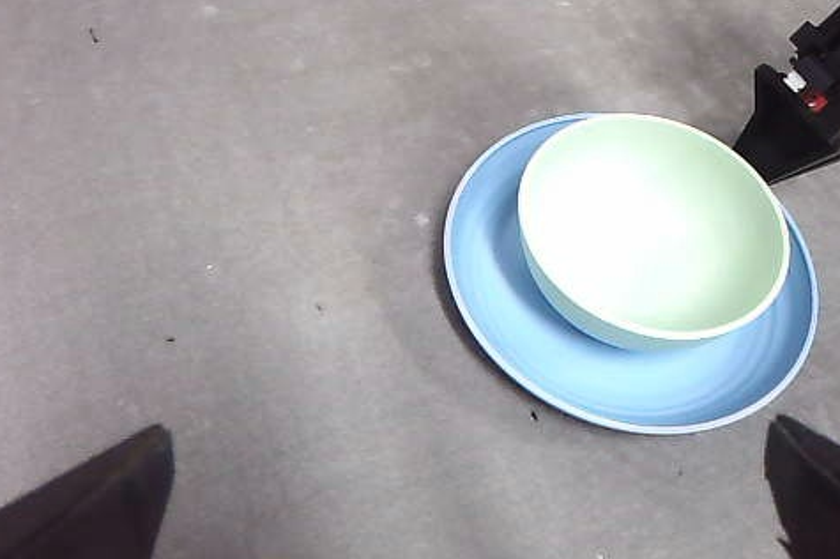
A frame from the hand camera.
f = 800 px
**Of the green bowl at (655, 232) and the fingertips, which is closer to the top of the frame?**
The green bowl at (655, 232).

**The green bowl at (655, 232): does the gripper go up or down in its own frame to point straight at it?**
Down.

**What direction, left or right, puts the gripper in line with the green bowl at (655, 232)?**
Right.

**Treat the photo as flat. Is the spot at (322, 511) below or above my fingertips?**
Below.

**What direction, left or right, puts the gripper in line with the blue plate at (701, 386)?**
Right.

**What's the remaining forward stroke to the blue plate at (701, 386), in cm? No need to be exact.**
About 25 cm.

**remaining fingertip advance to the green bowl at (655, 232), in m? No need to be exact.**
About 0.32 m.

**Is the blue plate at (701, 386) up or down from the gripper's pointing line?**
Down.

